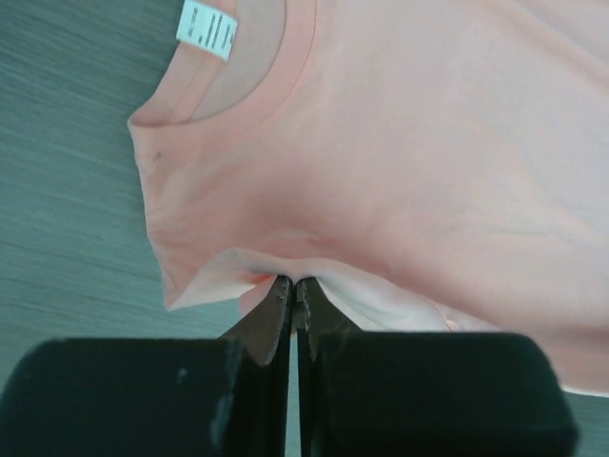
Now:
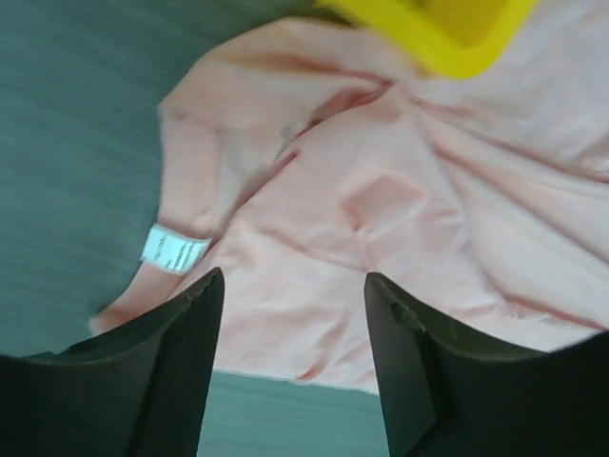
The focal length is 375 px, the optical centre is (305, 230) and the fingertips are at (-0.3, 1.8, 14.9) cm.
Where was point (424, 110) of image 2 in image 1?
out of view
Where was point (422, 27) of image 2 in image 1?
out of view
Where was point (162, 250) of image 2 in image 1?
[195, 23]
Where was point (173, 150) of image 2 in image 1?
out of view
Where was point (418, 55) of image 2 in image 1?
out of view
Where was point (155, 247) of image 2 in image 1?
[189, 19]
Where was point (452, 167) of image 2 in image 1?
out of view
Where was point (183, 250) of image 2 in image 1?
[213, 22]
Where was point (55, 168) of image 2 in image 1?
out of view
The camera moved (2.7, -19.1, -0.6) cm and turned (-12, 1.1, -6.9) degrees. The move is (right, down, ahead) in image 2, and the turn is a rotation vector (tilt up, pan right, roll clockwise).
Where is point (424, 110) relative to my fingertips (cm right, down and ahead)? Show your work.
Match in image 1: out of view, so can't triangulate
Depth ≈ 21.3 cm
Right of the camera = (x - centre x) × depth / focal length = (424 - 305) × 21.3 / 375 = 6.8 cm
Down from the camera = (y - centre y) × depth / focal length = (110 - 230) × 21.3 / 375 = -6.8 cm
From the fingertips = (right, down, depth) - fingertips = (6.8, -6.8, 21.3) - (-0.3, 1.8, 14.9) = (7.1, -8.6, 6.4) cm
If I closed now, would that point be between the fingertips? no
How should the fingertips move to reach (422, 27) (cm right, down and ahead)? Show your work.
Match in image 1: out of view, so can't triangulate
Depth ≈ 13.6 cm
Right of the camera = (x - centre x) × depth / focal length = (422 - 305) × 13.6 / 375 = 4.2 cm
Down from the camera = (y - centre y) × depth / focal length = (27 - 230) × 13.6 / 375 = -7.4 cm
From the fingertips = (right, down, depth) - fingertips = (4.2, -7.4, 13.6) - (-0.3, 1.8, 14.9) = (4.5, -9.2, -1.3) cm
If I closed now, would that point be between the fingertips? no
